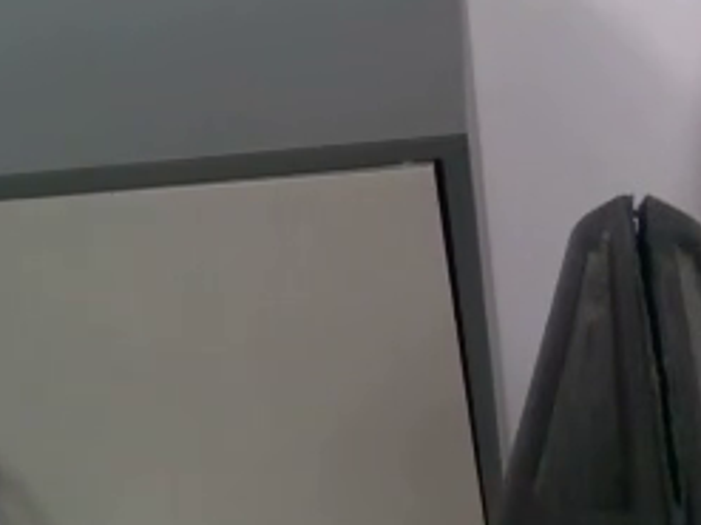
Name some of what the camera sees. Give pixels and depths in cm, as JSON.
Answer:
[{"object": "dark cupboard", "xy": [55, 32], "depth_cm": 42.2}]

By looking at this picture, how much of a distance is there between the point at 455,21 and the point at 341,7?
0.168 feet

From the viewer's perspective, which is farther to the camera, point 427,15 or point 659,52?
point 659,52

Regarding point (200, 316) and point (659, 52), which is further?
point (659, 52)

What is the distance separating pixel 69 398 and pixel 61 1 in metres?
0.177

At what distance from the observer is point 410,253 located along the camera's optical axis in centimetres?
34.9

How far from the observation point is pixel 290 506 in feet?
1.476

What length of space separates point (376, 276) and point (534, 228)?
31.9 cm

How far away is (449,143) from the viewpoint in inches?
12.75

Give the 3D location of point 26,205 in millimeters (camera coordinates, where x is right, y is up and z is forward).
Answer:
(-105, 19, 344)

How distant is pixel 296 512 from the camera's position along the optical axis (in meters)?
0.451

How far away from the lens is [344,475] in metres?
0.434

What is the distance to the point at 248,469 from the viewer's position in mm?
432

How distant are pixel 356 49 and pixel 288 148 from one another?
7.1cm

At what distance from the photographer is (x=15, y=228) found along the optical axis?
35.0 centimetres

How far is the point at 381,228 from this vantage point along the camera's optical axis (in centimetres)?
34.3

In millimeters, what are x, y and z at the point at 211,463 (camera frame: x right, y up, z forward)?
(-58, -89, 431)
